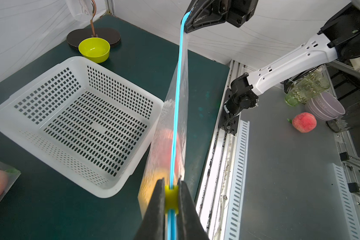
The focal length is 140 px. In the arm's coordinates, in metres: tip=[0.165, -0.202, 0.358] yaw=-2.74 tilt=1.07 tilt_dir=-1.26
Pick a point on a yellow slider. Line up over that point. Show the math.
Yellow slider: at (171, 198)
Going straight down, the gripper lands at: (174, 189)
Offset right in the image ≈ -0.003 m
Offset up in the image ≈ -0.005 m
Image right, in the arm's axes = (cos(yaw), sin(yaw)) = (cos(-2.74), sin(-2.74)) = (-0.920, -0.391)
Image up, in the arm's axes = (-sin(yaw), cos(yaw)) = (0.391, -0.920)
Move = offset right × image right + offset up × image up = -0.003 × (-0.920, -0.391) + (-0.005) × (0.391, -0.920) = (0.001, 0.006) m
Target = tip + move = (0.165, -0.202) + (0.001, 0.006) = (0.166, -0.196) m
Distance to move = √(0.001² + 0.006²) = 0.006 m
Lined up to begin with (within 0.02 m)? 0.006 < 0.02, so yes
